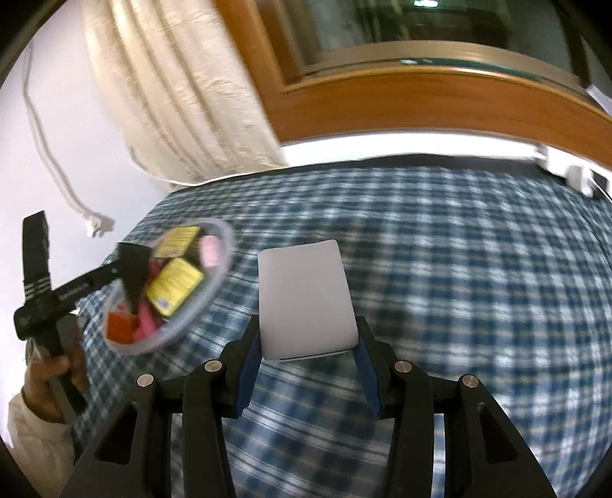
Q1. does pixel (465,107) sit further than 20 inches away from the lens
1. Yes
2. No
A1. 2.

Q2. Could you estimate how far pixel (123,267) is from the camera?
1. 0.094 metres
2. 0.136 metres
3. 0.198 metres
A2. 3.

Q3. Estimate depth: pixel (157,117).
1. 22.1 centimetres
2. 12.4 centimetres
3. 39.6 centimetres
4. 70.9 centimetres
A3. 3.

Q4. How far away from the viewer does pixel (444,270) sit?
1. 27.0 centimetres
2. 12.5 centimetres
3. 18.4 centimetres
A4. 3.

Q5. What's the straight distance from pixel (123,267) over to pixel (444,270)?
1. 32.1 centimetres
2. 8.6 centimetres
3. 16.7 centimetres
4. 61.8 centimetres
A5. 1.

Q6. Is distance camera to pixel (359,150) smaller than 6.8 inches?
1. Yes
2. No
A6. 2.

